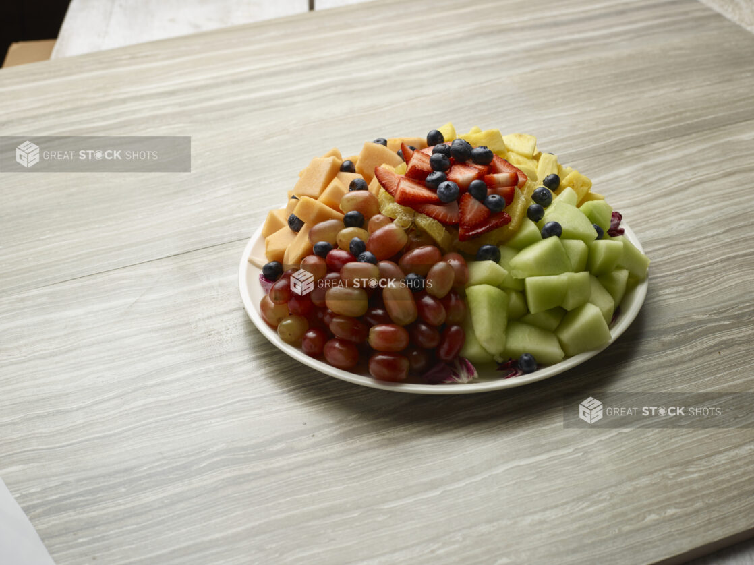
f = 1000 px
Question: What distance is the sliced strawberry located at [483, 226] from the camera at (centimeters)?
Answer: 74.5 cm.

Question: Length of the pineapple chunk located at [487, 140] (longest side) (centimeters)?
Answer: close to 3.7 cm

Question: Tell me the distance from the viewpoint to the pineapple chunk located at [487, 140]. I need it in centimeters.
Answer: Somewhere near 81.6 cm.

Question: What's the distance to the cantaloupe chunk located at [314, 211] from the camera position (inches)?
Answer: Estimated at 30.7 in.

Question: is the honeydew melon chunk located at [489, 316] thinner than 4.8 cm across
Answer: Yes.

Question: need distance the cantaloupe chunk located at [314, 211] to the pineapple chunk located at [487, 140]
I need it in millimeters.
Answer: About 155 mm.

